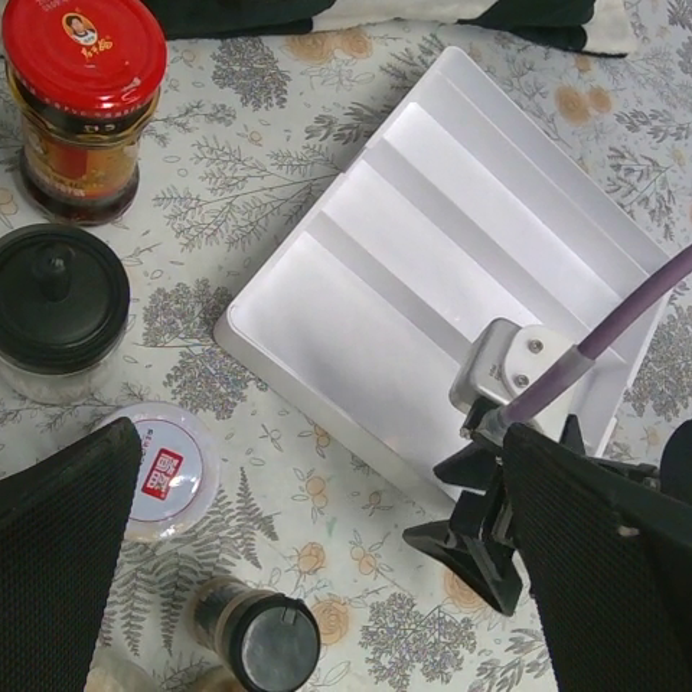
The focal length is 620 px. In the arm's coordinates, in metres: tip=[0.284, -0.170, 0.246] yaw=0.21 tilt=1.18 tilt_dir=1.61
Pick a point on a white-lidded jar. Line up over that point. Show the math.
White-lidded jar: pixel (182, 462)
Spot straight below the gripper: (201, 474)
Error right in the image ≈ -0.009 m
Error up in the image ≈ 0.005 m
Image right, in the arm's axes = (cos(yaw), sin(yaw)) = (cos(0.21), sin(0.21)) = (0.978, 0.208)
Image up, in the arm's axes = (-sin(yaw), cos(yaw)) = (-0.208, 0.978)
Move = error right · image right + error up · image up = -0.009 · (0.978, 0.208) + 0.005 · (-0.208, 0.978) = (-0.010, 0.003) m
Target = tip + move = (0.284, -0.170) + (-0.010, 0.003) = (0.274, -0.167) m
Length of the move = √((-0.010)² + 0.003²) = 0.010 m
Lined up before moving (within 0.02 m)? 0.010 < 0.02, so yes
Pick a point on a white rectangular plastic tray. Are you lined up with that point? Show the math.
White rectangular plastic tray: pixel (462, 234)
Spot straight below the gripper: (201, 474)
Error right in the image ≈ 0.208 m
Error up in the image ≈ 0.198 m
Image right, in the arm's axes = (cos(yaw), sin(yaw)) = (cos(0.21), sin(0.21)) = (0.978, 0.208)
Image up, in the arm's axes = (-sin(yaw), cos(yaw)) = (-0.208, 0.978)
Move = error right · image right + error up · image up = 0.208 · (0.978, 0.208) + 0.198 · (-0.208, 0.978) = (0.162, 0.237) m
Target = tip + move = (0.284, -0.170) + (0.162, 0.237) = (0.446, 0.067) m
Length of the move = √(0.162² + 0.237²) = 0.287 m
Lined up (within 0.02 m)? 0.287 ≥ 0.02, so no
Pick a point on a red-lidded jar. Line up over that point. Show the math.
Red-lidded jar: pixel (84, 43)
Spot straight below the gripper: (201, 474)
Error right in the image ≈ -0.069 m
Error up in the image ≈ 0.171 m
Image right, in the arm's axes = (cos(yaw), sin(yaw)) = (cos(0.21), sin(0.21)) = (0.978, 0.208)
Image up, in the arm's axes = (-sin(yaw), cos(yaw)) = (-0.208, 0.978)
Move = error right · image right + error up · image up = -0.069 · (0.978, 0.208) + 0.171 · (-0.208, 0.978) = (-0.103, 0.153) m
Target = tip + move = (0.284, -0.170) + (-0.103, 0.153) = (0.181, -0.017) m
Length of the move = √((-0.103)² + 0.153²) = 0.184 m
Lined up before moving (within 0.02 m)? 0.184 ≥ 0.02, so no
